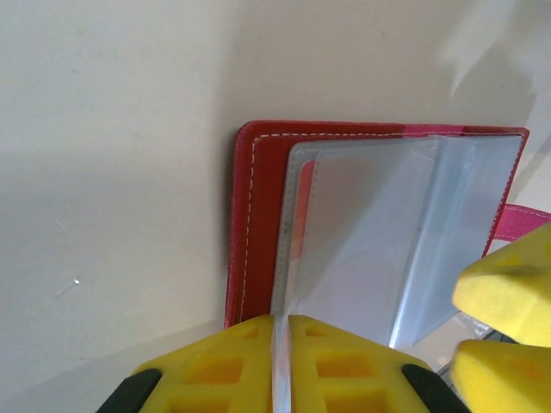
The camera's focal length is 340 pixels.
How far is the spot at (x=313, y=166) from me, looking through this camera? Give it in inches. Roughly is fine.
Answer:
3in.
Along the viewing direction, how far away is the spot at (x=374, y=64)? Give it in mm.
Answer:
94mm.
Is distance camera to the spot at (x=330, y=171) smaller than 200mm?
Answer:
Yes.
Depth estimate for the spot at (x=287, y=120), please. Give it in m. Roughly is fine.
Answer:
0.08m.
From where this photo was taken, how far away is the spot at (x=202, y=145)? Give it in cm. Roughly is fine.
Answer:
7cm.
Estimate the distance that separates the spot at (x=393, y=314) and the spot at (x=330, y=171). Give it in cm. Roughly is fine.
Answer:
8cm.
